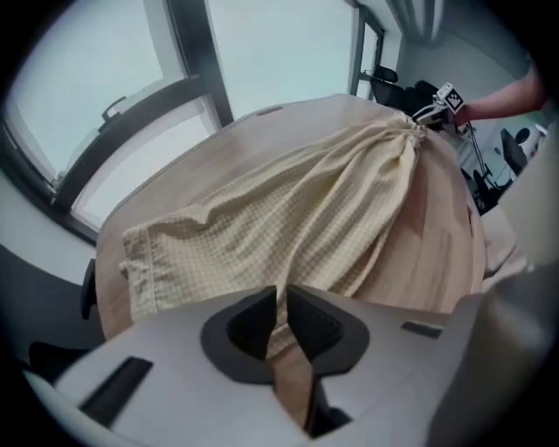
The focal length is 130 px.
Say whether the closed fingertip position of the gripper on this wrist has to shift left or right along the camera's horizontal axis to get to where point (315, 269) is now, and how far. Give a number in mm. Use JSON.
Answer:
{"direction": "right", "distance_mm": 32}

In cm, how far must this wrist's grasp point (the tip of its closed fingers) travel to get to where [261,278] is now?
4.3

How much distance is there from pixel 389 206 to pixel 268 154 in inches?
9.01

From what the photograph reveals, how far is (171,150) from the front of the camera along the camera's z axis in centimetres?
48.7

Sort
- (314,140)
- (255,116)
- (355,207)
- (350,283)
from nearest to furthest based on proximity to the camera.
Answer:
(350,283), (355,207), (314,140), (255,116)

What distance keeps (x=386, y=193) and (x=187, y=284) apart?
12.38 inches

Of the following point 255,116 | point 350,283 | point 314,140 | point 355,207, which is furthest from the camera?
point 255,116

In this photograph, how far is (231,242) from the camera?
156 mm

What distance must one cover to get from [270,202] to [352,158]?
0.18m

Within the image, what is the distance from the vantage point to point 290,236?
155 mm

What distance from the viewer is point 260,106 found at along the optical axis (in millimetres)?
679

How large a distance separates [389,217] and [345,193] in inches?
2.77

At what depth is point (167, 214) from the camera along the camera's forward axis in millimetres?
190

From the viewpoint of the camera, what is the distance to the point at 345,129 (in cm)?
28.6

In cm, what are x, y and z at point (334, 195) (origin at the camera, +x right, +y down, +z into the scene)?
(7.6, -3.7, 17.1)

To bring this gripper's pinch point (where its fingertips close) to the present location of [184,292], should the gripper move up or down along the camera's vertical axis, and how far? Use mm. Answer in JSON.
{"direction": "down", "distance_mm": 32}

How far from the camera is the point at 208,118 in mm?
500

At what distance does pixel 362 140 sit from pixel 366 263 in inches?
10.62

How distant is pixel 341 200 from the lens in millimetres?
172

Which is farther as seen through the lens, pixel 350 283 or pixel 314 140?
pixel 314 140

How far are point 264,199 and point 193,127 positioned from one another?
2.213ft

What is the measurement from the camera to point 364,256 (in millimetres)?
137

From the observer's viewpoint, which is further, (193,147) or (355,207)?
(193,147)

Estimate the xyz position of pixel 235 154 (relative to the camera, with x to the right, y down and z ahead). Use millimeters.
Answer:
(-95, -143, 253)

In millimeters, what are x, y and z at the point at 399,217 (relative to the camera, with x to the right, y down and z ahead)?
(179, -6, 157)

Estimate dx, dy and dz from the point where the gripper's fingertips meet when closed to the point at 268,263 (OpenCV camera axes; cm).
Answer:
(-2.1, -0.8, 3.0)

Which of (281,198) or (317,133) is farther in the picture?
(317,133)
